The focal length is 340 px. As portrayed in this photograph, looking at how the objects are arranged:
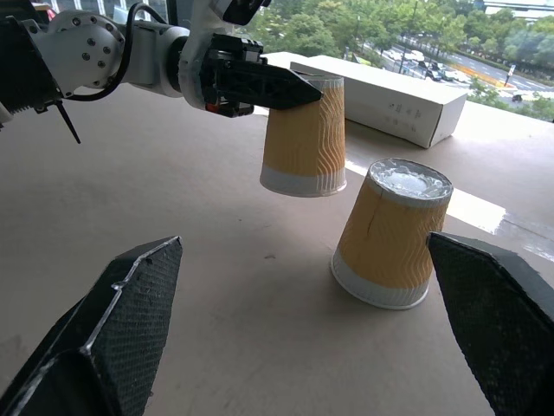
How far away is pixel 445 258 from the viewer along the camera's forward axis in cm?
9.1

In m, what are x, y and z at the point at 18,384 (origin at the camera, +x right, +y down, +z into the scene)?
(-0.038, 0.027, 0.051)

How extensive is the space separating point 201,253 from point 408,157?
309mm

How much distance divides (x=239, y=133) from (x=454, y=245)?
1.365 ft

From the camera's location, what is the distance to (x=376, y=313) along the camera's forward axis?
229 millimetres

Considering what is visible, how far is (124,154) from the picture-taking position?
411mm

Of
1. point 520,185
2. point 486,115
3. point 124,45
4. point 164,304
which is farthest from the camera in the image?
point 486,115

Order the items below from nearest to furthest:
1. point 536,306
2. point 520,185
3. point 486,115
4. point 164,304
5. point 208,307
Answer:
1. point 536,306
2. point 164,304
3. point 208,307
4. point 520,185
5. point 486,115

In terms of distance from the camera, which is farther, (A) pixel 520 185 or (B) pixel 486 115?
(B) pixel 486 115

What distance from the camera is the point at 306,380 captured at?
191 millimetres

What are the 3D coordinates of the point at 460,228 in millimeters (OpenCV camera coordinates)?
(174, 19, 313)

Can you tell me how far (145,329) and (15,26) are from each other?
297 mm

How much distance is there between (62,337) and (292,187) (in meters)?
0.22

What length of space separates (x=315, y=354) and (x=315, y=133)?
151 mm

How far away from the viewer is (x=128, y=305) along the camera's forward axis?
68 millimetres

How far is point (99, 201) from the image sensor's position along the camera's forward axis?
0.33m

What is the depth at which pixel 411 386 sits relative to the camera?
18.9 cm

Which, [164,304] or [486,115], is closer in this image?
[164,304]

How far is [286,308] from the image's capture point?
9.11 inches

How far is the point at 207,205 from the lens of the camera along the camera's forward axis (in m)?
0.33

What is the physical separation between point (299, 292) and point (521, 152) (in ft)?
1.42

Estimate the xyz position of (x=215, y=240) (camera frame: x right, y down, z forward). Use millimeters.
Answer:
(-49, 27, 289)

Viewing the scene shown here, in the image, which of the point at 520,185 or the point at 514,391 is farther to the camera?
the point at 520,185
